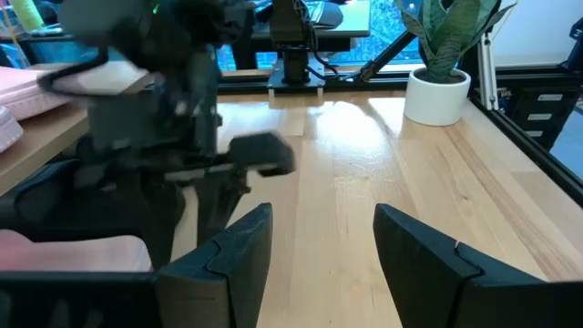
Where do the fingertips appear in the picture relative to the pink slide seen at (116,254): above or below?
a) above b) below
a

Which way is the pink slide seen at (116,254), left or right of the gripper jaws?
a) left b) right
a

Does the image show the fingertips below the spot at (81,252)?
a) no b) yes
a

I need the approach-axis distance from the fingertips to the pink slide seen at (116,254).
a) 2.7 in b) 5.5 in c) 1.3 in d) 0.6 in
b

